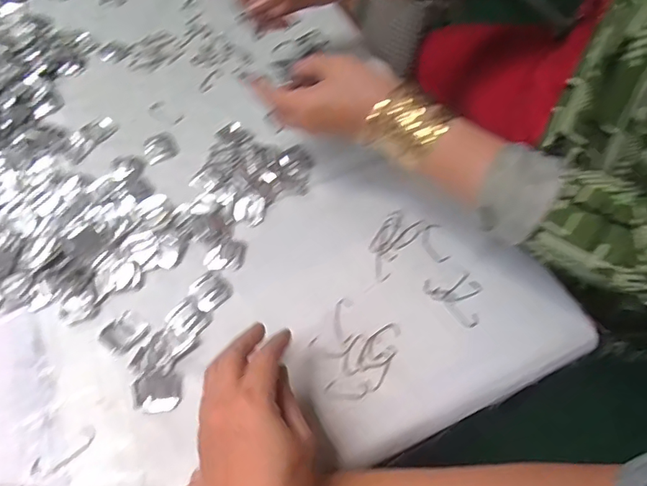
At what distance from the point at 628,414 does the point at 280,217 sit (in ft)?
1.849

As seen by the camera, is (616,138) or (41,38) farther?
(41,38)

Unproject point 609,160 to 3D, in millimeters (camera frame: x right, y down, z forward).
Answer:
(239, -69, 409)

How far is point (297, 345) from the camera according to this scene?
433 mm

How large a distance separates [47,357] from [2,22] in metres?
0.512

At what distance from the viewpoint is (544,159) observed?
37.9cm

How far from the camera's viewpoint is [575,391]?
0.714m

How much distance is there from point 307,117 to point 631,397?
23.29 inches

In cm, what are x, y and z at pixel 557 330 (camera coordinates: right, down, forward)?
(21.0, 7.8, 43.9)

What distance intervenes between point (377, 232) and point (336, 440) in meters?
0.201

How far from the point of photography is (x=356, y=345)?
433 mm

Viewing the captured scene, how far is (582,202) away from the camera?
13.87 inches

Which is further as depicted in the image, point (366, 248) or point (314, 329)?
point (366, 248)

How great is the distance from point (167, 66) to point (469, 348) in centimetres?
49.8

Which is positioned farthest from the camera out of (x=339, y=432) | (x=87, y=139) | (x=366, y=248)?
(x=87, y=139)

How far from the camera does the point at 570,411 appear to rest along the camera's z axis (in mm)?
727

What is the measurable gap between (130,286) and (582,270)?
0.392 meters

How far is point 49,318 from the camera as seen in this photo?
45.0 centimetres

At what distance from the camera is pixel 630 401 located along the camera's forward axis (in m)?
0.670

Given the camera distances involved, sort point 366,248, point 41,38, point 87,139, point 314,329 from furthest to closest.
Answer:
point 41,38, point 87,139, point 366,248, point 314,329

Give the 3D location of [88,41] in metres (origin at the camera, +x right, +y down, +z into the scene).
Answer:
(-0.313, -0.268, 0.652)

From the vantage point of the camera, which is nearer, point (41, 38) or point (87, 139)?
point (87, 139)

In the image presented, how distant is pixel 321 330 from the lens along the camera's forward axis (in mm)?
439
